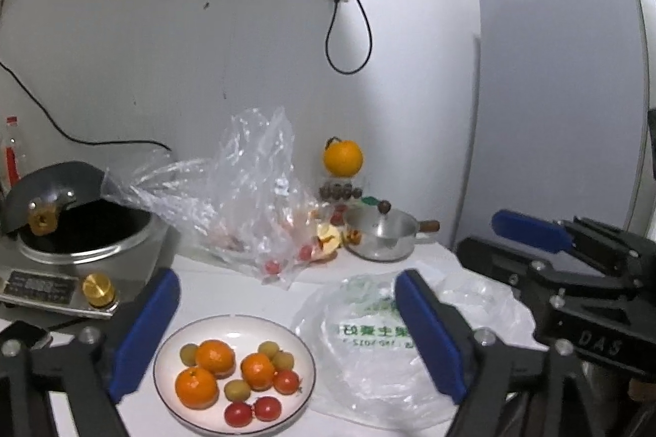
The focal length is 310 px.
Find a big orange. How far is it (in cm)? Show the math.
Position in the image: (343, 158)
Edges: (322, 159), (363, 159)
Apparent span = 363 - 322 = 41 px
Real span ≈ 9.9 cm
Distance = focal length * real span / apparent span = 310 * 9.9 / 41 = 74.9 cm
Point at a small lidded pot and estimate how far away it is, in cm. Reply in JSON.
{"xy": [382, 233], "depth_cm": 60.3}
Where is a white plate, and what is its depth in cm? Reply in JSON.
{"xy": [247, 327], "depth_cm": 36.2}
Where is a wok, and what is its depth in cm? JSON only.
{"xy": [70, 186], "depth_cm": 45.4}
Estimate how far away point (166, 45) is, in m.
0.647
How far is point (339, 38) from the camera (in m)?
0.744
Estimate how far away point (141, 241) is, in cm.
43.7
